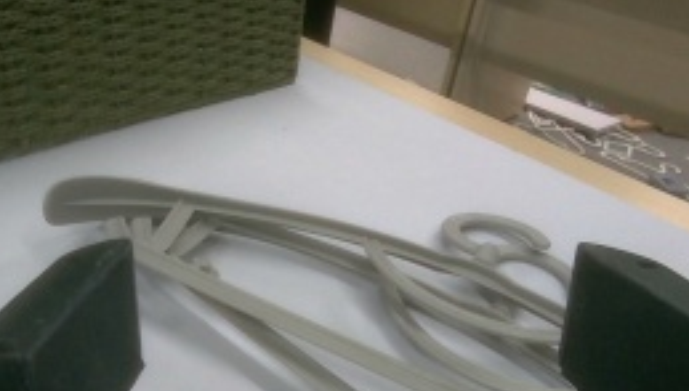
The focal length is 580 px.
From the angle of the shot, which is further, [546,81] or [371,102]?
[546,81]

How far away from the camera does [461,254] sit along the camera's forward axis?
1.156 ft

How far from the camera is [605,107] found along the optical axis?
66.10 inches

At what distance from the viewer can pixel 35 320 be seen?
2.57 inches

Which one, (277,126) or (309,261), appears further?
(277,126)

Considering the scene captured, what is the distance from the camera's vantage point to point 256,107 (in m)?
0.487

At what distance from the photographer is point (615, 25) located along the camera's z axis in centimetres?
157.7

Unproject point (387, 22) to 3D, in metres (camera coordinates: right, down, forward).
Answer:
(0.138, -0.578, 2.001)

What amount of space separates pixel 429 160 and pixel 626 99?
138.6 centimetres

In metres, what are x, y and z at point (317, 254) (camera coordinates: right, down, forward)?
(-0.015, 0.033, 0.322)

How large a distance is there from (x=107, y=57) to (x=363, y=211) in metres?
0.204

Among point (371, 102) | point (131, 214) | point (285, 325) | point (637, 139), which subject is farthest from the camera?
point (637, 139)

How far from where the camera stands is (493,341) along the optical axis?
0.291 m

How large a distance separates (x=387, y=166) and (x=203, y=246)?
168 millimetres

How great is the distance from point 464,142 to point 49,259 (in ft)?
1.087

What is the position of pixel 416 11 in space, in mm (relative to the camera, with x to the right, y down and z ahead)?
(225, -586, 1918)

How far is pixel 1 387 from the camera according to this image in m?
0.058

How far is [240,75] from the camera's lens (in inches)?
19.31

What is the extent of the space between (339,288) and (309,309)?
0.024m

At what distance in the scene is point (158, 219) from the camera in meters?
0.317

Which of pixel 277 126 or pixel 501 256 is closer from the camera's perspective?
pixel 501 256

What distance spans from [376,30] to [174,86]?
1905 millimetres

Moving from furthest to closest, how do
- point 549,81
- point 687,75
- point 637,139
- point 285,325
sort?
1. point 637,139
2. point 549,81
3. point 687,75
4. point 285,325
